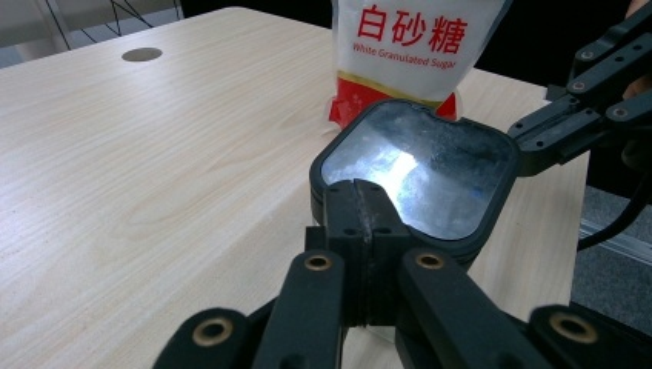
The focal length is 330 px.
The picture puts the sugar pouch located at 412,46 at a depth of 23.1 cm.
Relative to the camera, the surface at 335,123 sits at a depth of 33.2 cm.
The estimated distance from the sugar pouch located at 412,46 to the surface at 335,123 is 11.9 cm.
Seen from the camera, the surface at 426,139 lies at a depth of 15.5 cm.
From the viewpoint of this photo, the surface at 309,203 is 24.8 cm away.
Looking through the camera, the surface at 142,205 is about 23.8 cm away.
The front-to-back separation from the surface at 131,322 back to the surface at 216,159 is 10.4 cm.
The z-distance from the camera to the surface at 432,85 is 24.6 cm.
